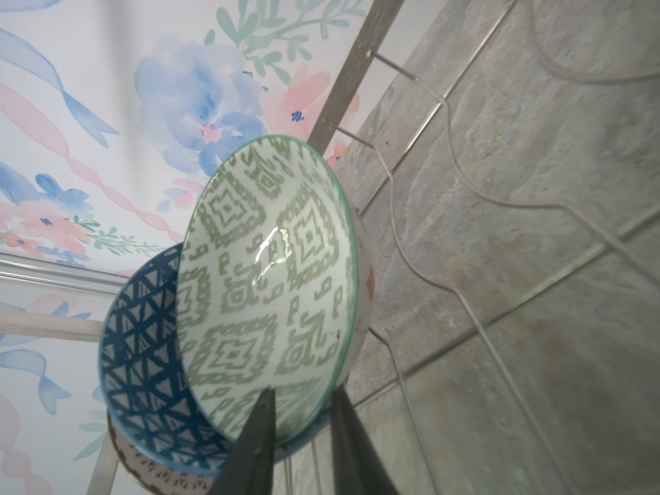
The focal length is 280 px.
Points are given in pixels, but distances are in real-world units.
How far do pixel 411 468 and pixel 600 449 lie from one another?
0.08m

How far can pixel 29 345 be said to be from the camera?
16.37 inches

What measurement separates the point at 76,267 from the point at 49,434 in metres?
0.26

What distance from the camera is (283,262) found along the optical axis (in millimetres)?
143

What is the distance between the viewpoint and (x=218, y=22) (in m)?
0.22

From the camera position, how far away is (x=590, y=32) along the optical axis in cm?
12.7

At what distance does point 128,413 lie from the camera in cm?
10.5

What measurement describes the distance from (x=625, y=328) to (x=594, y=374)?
0.056 ft

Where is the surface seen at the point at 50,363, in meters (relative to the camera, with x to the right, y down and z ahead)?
(-0.469, 0.182, 0.420)

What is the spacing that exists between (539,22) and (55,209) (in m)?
0.55

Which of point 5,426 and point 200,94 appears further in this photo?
point 5,426

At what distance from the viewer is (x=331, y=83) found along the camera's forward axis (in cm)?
26.9

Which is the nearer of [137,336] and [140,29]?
[137,336]

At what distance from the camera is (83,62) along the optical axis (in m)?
0.23

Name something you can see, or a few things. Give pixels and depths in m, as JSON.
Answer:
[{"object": "blue triangle-patterned bowl", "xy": [142, 354], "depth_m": 0.126}, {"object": "green-patterned bowl", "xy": [267, 266], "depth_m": 0.147}]

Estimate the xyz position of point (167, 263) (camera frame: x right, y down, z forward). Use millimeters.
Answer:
(-94, 9, 151)

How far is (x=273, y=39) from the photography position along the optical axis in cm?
23.7

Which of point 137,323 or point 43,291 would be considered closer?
point 137,323
